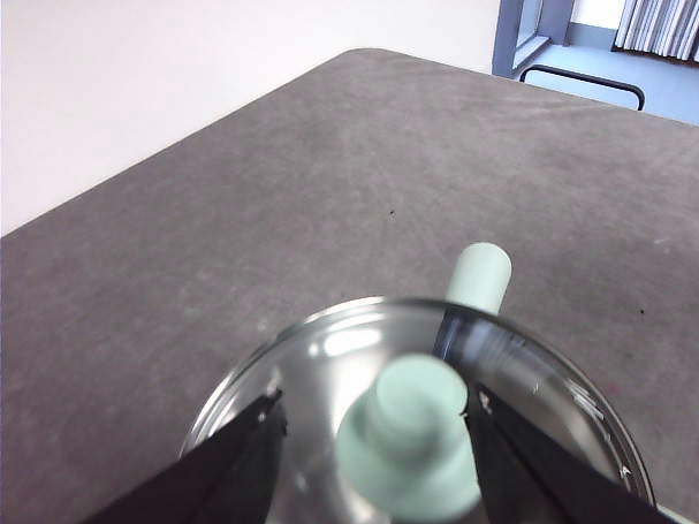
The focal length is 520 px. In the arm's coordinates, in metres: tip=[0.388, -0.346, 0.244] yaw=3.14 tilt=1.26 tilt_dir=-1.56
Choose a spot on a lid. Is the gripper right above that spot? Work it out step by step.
Lid: at (324, 362)
Going straight down, the gripper lands at: (391, 513)
Gap right in the picture ≈ -0.027 m
Gap up in the picture ≈ 0.075 m
Picture right, in the arm's axes = (cos(yaw), sin(yaw)) = (cos(3.14), sin(3.14)) = (-1.000, 0.002)
Picture up, in the arm's axes = (-sin(yaw), cos(yaw)) = (-0.002, -1.000)
Move = gap right × picture right + gap up × picture up = -0.027 × (-1.000, 0.002) + 0.075 × (-0.002, -1.000) = (0.027, -0.075) m
Target = tip + move = (0.388, -0.346) + (0.027, -0.075) = (0.415, -0.421) m
Length of the move = √(0.027² + (-0.075)²) = 0.080 m
Lined up (within 0.02 m)? 0.080 ≥ 0.02, so no
